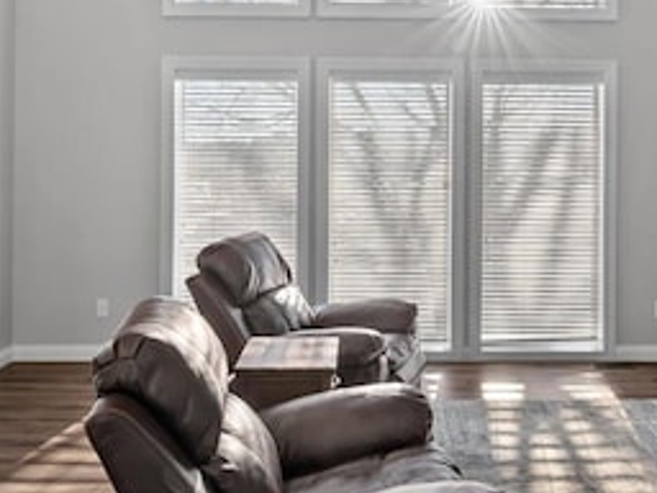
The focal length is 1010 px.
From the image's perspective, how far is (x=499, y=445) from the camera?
4814 mm

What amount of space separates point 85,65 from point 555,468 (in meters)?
4.06

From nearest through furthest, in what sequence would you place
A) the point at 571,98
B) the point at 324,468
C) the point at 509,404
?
the point at 324,468 < the point at 509,404 < the point at 571,98

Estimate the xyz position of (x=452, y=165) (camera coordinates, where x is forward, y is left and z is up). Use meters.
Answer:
(6.65, -0.83, 0.54)

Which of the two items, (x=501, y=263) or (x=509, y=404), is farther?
(x=501, y=263)

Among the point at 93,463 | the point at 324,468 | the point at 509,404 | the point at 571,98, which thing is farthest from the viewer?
the point at 571,98

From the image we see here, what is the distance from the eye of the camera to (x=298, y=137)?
6.67 metres

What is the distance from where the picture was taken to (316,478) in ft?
9.31

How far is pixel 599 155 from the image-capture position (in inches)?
261

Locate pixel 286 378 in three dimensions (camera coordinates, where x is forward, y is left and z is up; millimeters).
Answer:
(3387, 135, -431)

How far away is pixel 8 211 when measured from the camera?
22.3 feet

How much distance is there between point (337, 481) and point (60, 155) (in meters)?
4.53

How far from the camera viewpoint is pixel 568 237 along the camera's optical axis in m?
6.69

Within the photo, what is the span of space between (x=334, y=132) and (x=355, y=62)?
0.48m

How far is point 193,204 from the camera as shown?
22.2 ft

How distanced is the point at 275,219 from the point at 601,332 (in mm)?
2301

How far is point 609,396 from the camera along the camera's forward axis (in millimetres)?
5752

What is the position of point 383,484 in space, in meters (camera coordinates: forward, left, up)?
(2.72, -0.15, -0.62)

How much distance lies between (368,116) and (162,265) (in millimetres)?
1675

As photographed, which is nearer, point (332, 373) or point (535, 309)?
point (332, 373)

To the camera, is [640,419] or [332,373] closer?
[332,373]

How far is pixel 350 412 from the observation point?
3046 millimetres

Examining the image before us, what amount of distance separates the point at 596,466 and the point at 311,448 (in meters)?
2.00
